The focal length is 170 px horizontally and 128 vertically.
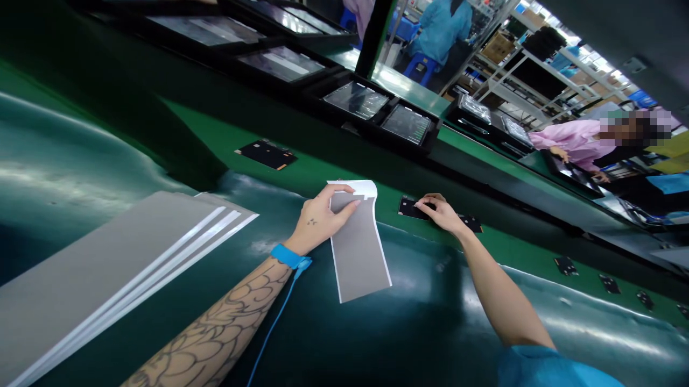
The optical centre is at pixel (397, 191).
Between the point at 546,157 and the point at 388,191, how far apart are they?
1.113m

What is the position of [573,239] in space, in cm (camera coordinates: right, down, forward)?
(70.7, 25.4, 67.6)

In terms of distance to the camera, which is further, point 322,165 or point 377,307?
point 322,165

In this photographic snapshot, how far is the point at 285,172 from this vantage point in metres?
0.352

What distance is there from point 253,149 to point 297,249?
300mm

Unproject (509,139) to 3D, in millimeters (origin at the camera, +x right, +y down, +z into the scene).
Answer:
(521, -328, 784)

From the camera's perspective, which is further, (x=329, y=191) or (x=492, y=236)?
(x=492, y=236)

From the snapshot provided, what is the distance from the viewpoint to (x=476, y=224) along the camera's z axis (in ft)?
1.637

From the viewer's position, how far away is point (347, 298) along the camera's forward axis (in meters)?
0.285

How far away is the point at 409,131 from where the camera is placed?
0.575 metres

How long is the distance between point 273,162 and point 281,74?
38.7 centimetres

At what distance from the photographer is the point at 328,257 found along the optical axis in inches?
12.06

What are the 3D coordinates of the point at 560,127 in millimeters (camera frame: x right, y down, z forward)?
(1015, -539, 1050)

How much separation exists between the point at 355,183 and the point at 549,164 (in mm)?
1158

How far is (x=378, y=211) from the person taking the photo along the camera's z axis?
388 millimetres

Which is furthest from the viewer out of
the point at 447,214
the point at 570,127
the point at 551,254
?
the point at 570,127

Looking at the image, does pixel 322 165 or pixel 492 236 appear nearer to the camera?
pixel 322 165

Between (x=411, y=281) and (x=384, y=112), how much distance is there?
2.100 ft

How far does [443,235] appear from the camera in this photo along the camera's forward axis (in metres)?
0.427

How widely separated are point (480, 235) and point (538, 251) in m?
0.263

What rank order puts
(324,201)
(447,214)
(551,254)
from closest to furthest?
(324,201)
(447,214)
(551,254)

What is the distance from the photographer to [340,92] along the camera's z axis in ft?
1.742

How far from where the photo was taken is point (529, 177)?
81.2 centimetres
